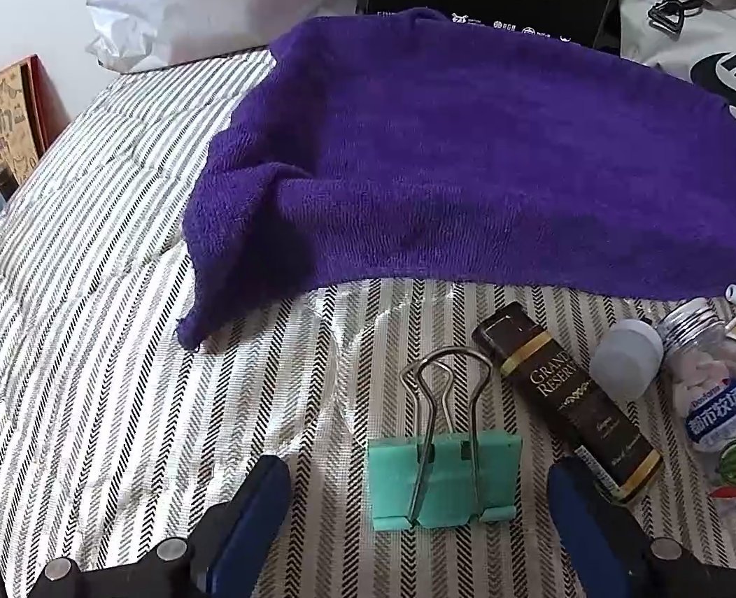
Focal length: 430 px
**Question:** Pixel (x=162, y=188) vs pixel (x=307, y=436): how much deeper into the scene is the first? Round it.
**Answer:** 3 inches

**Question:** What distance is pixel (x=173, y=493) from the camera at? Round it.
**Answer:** 5 inches

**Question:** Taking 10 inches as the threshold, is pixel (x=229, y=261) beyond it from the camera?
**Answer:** No

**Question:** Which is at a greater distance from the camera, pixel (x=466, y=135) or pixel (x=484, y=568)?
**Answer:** Pixel (x=466, y=135)

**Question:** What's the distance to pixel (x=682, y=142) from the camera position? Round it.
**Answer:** 10 inches

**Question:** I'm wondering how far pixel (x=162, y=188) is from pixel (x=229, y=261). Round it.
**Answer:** 5 inches

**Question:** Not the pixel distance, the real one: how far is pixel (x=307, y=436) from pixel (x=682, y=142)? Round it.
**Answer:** 13 inches

